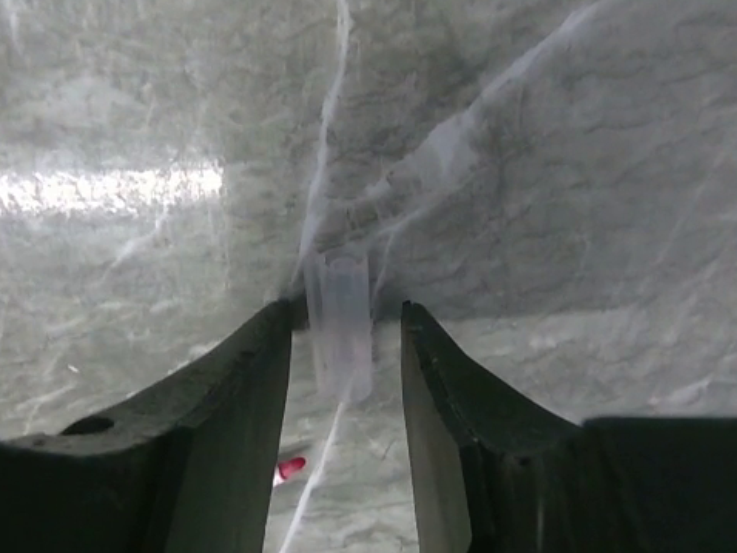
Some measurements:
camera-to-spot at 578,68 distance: 0.123 meters
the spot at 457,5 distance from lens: 0.115 meters
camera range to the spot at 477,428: 0.074 meters
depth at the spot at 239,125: 0.126 meters
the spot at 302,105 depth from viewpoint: 0.124 meters
